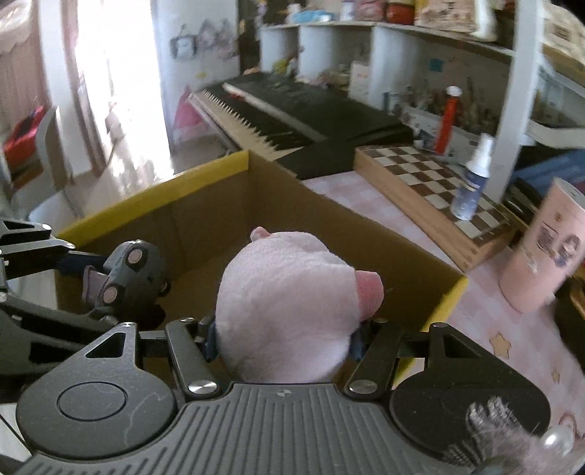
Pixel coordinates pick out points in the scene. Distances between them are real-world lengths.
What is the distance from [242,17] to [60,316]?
248.7 cm

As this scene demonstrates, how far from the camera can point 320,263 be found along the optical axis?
10.2 centimetres

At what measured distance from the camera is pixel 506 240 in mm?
310

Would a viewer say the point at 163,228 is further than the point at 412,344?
Yes

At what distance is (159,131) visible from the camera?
7.667 ft

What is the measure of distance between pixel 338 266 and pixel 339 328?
2.3 cm

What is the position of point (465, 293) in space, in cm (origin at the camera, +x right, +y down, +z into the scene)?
(22.2, 6.1, 27.3)

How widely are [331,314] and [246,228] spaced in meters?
0.25

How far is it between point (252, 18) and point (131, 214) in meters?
2.15

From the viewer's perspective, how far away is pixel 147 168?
2119 millimetres

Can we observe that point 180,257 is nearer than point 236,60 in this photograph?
Yes

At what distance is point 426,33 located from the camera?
15.56 inches

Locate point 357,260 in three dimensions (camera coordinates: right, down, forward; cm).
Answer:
(6.0, 1.4, 21.2)

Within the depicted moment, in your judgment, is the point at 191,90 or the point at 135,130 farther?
the point at 135,130

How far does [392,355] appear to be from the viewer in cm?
6.9

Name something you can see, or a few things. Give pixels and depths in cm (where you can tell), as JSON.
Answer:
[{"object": "truck", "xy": [132, 278], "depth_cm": 14.6}, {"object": "box", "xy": [205, 219], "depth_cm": 28.1}, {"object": "table", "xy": [512, 329]}, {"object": "pink plush toy", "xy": [289, 303], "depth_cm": 9.3}]

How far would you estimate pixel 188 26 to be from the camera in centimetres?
163.9

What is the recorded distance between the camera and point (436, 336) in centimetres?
7.4
